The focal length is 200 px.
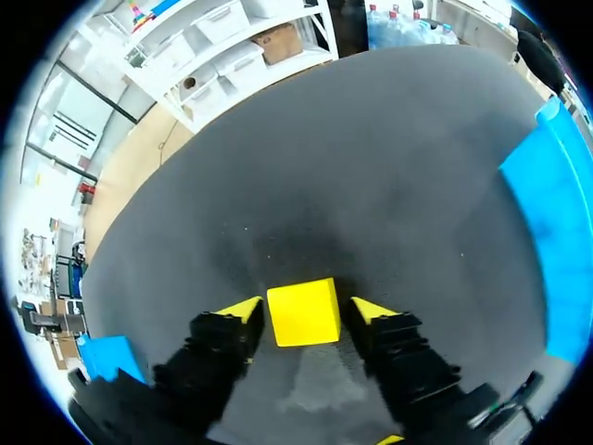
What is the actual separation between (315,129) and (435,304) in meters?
0.150

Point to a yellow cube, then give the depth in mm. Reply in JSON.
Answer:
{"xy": [305, 312], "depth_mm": 84}

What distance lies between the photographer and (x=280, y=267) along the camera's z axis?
12.1 centimetres

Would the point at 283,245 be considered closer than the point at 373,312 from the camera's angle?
No

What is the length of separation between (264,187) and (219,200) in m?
0.040

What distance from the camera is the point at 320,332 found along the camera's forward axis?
0.081 metres

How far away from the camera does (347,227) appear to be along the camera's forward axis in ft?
0.386

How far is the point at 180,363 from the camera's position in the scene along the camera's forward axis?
0.155ft

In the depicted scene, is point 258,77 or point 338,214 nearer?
point 338,214

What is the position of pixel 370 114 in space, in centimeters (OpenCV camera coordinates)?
(5.2, -9.0, 13.2)

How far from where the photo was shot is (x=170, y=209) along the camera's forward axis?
0.508 ft

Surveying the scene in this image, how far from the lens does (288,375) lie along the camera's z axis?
0.104 meters

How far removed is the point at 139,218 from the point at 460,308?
312 mm

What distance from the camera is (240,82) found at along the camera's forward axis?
3.024 ft

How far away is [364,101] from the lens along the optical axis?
0.135 meters

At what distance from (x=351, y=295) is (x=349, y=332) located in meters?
0.024

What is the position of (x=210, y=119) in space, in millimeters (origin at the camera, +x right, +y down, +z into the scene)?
(-639, -725, 1060)
